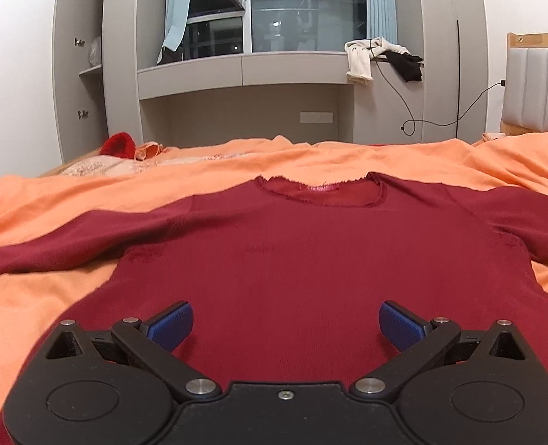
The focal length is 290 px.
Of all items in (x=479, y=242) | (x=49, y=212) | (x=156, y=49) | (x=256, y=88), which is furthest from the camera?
(x=256, y=88)

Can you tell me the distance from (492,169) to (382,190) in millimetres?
239

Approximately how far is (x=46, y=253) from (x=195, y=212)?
0.562ft

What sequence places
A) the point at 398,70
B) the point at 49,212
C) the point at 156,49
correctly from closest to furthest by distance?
the point at 49,212, the point at 398,70, the point at 156,49

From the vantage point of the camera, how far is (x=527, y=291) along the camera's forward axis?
16.5 centimetres

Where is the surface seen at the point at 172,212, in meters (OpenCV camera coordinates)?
(-0.117, -0.012, 0.321)

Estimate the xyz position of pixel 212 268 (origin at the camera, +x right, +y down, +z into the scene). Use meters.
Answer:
(-0.050, 0.037, 0.232)

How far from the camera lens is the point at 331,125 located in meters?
2.06

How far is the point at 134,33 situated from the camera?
4.463ft

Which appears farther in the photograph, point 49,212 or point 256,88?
point 256,88

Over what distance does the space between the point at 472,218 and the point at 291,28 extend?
2.35 meters

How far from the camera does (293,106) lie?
2022mm

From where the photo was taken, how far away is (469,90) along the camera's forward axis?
4.623 feet

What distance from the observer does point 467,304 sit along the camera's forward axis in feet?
0.55

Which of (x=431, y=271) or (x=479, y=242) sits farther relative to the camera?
(x=479, y=242)

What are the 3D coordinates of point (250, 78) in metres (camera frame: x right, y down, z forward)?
(-0.141, -0.818, 1.503)

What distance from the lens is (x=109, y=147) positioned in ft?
3.41

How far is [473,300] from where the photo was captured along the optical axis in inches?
6.68

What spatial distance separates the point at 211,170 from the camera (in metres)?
0.49

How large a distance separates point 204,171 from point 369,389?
47.2 centimetres

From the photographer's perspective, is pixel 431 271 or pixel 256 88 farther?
pixel 256 88

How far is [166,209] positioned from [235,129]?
1.89 m

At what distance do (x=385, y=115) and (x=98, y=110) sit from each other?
198.1cm
